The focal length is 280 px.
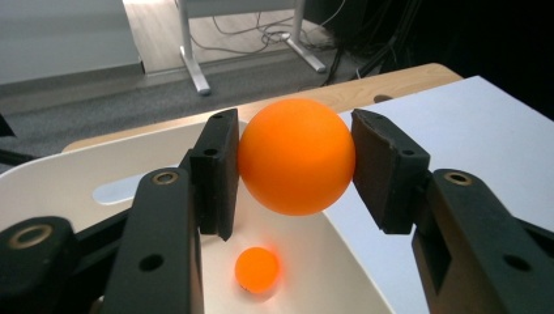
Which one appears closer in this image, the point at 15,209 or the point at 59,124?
the point at 15,209

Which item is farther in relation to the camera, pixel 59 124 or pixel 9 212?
pixel 59 124

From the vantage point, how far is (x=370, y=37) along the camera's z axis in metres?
1.825

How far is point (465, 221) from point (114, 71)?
1.902 metres

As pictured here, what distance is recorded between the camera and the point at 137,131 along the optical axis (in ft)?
1.396

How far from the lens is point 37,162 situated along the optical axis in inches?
6.87

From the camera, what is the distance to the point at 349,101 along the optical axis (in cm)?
55.2

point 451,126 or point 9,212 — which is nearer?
point 9,212

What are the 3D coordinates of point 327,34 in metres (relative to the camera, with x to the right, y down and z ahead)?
(0.414, -1.007, 2.324)

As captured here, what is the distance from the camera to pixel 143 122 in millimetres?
1418

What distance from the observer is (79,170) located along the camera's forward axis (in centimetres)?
19.3

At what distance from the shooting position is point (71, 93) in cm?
150.8

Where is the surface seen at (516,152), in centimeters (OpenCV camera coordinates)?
(39.5, -0.8, 46.3)

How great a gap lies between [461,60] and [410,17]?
1.100 ft

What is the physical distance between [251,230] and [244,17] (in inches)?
97.10

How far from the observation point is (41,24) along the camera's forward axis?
4.382 ft

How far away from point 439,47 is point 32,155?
79.20 inches
